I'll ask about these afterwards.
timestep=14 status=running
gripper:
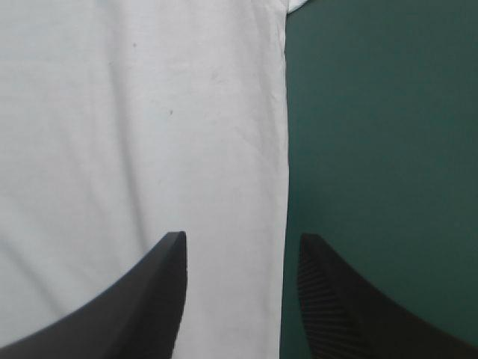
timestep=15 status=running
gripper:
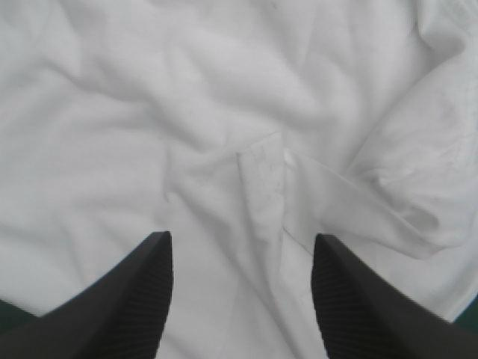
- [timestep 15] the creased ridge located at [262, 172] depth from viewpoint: 0.215 m
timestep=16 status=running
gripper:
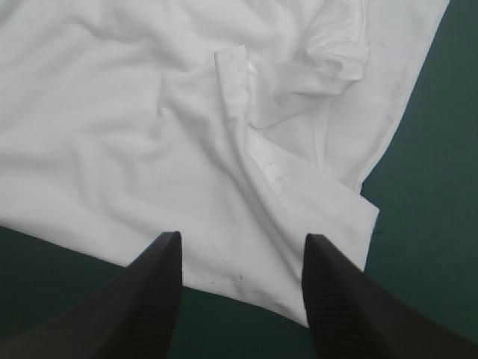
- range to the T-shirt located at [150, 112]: 0.317 m
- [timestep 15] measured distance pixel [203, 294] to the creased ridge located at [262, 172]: 0.097 m
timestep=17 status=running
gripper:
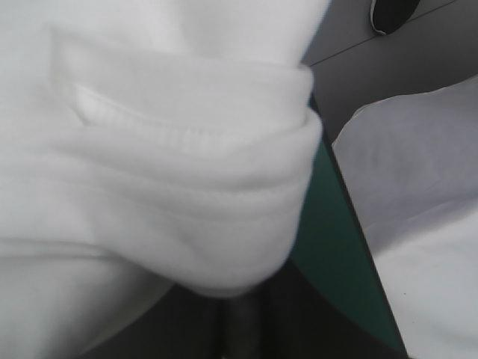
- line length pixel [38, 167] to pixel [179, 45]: 0.053 m
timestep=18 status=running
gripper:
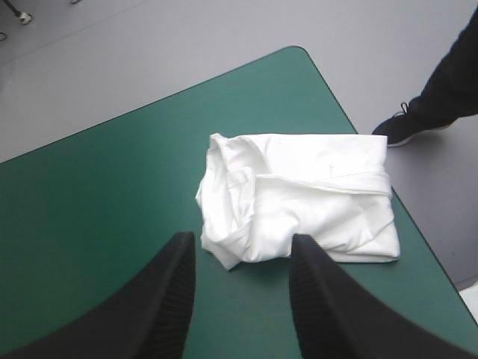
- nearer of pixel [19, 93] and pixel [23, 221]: pixel [23, 221]
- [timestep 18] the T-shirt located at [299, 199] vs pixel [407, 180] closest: the T-shirt located at [299, 199]
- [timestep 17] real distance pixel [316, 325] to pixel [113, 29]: 0.095 m
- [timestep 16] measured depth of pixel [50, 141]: 0.336 m
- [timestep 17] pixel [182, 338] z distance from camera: 0.065 m
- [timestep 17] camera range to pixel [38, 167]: 0.103 m
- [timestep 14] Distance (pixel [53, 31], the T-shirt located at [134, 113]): 0.086 m
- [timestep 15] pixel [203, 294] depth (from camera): 0.249 m
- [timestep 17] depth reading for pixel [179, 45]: 0.109 m
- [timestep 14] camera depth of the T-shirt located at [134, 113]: 0.270 m
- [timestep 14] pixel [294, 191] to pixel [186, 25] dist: 0.144 m
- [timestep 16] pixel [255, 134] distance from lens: 0.295 m
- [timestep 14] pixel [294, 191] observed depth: 0.262 m
